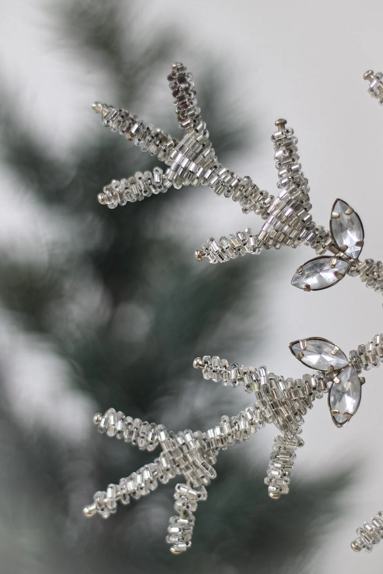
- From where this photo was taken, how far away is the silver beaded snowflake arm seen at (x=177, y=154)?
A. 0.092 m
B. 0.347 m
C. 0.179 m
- C.
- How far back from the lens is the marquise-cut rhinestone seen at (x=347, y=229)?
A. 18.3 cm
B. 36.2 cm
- A.
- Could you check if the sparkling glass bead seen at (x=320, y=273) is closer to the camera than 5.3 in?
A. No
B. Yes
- A.
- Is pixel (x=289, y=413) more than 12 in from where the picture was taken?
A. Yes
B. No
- B.
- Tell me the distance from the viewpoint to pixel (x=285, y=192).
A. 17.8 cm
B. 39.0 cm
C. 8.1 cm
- A.
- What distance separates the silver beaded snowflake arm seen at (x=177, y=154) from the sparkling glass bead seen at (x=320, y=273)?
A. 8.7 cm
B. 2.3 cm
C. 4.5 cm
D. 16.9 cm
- C.
